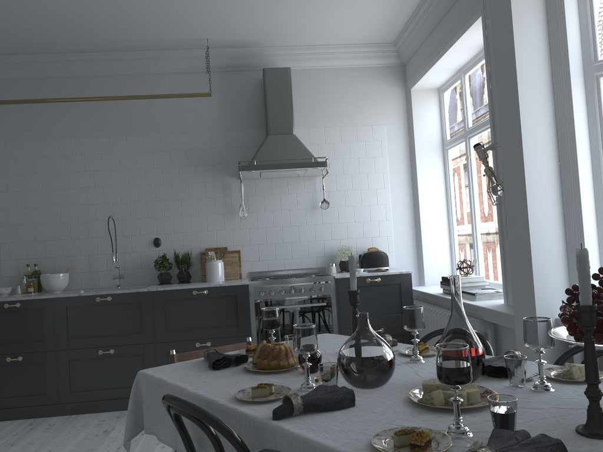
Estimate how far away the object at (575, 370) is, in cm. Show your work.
Endpoints: (565, 370), (584, 370)
Real span ≈ 6.3 cm
Apparent span = 584 - 565 = 19 px
Focal length ≈ 520 px
Distance from the camera = focal length · real span / apparent span = 520 · 6.3 / 19 = 172.4 cm
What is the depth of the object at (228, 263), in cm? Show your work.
Endpoints: (200, 266), (241, 266)
Real span ≈ 40.4 cm
Apparent span = 241 - 200 = 41 px
Distance from the camera = focal length · real span / apparent span = 520 · 40.4 / 41 = 512.4 cm
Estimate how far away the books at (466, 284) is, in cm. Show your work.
Endpoints: (440, 284), (487, 282)
Real span ≈ 39.4 cm
Apparent span = √((487 - 440)² + (284 - 282)²) = 47 px
Distance from the camera = focal length · real span / apparent span = 520 · 39.4 / 47 = 435.9 cm
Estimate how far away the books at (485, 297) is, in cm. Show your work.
Endpoints: (462, 297), (502, 299)
Real span ≈ 31.3 cm
Apparent span = √((502 - 462)² + (299 - 297)²) = 40 px
Distance from the camera = focal length · real span / apparent span = 520 · 31.3 / 40 = 406.9 cm
